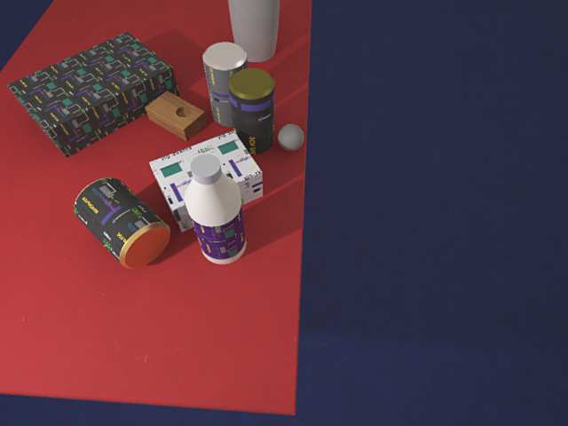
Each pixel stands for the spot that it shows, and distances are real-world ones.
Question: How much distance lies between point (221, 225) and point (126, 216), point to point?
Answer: around 12.8 centimetres

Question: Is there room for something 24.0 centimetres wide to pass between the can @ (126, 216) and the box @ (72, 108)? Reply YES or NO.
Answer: NO

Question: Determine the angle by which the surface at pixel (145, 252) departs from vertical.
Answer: around 0 degrees

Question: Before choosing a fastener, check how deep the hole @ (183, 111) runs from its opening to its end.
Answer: around 0.8 centimetres

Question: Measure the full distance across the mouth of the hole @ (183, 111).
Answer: around 2.6 centimetres

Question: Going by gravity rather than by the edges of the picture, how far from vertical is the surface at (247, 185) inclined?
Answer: around 0 degrees

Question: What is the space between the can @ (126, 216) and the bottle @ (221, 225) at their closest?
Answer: around 3.6 centimetres

